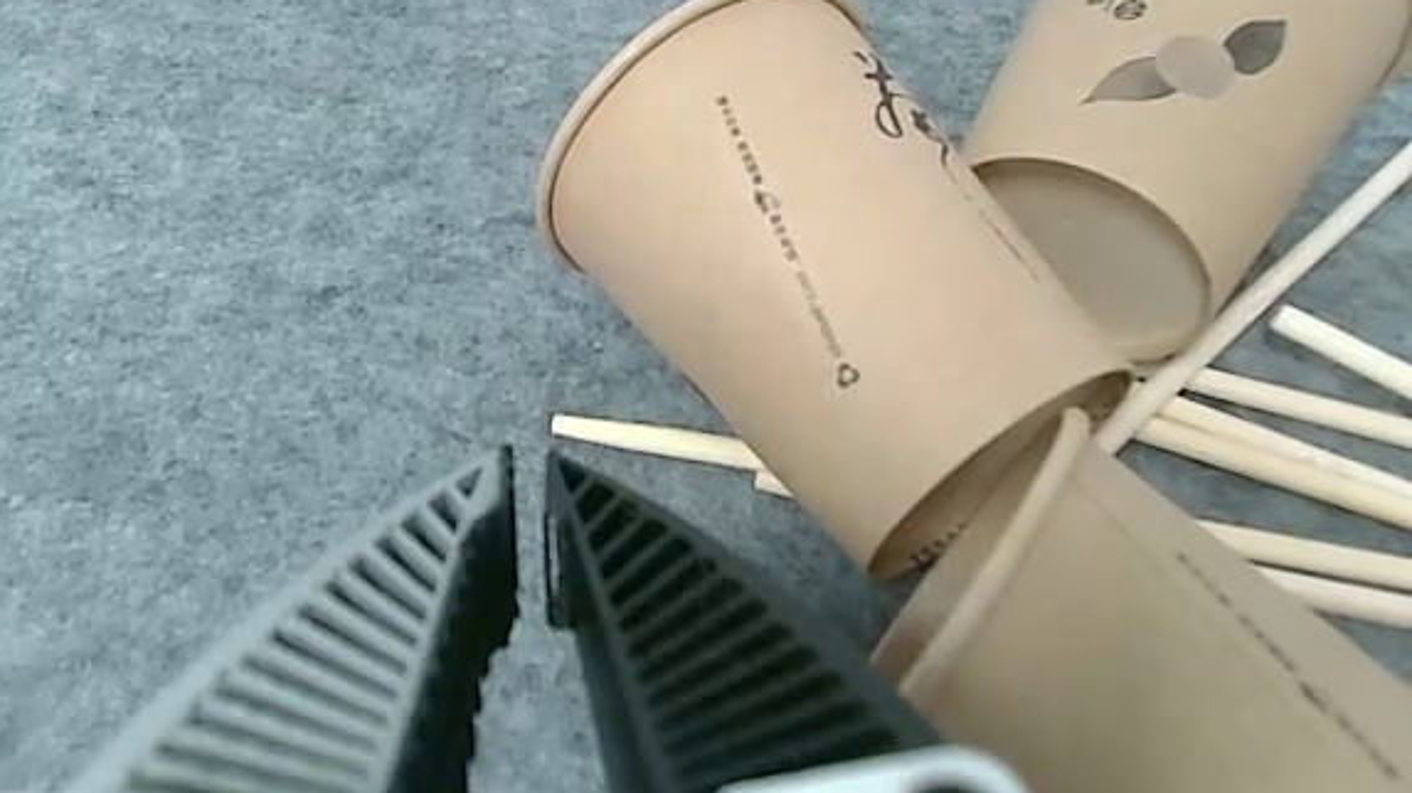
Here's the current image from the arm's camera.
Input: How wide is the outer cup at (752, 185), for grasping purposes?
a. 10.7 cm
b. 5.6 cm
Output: b
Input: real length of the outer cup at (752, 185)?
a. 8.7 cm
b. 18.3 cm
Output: a
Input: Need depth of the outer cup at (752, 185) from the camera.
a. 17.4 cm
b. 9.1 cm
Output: a
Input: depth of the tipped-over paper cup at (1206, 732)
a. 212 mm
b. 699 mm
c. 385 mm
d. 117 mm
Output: d
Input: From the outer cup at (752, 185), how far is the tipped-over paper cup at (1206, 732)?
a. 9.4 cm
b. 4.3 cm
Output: a
